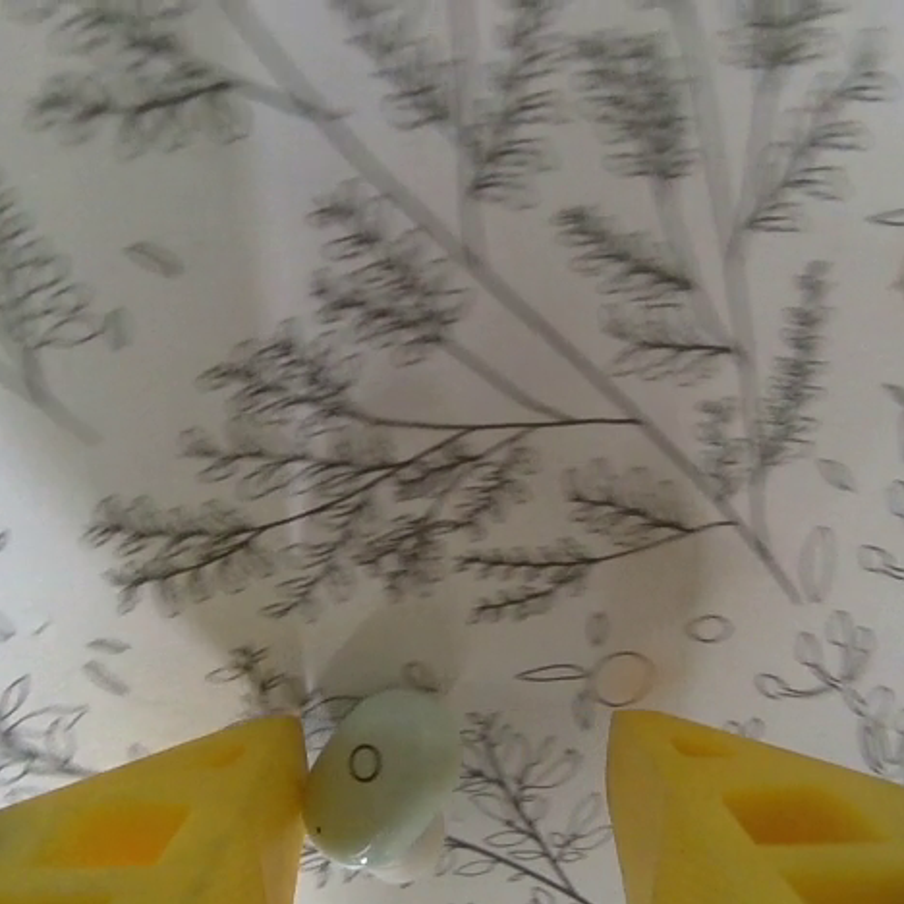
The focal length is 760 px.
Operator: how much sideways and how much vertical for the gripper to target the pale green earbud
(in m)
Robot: 0.009 left / 0.000 down
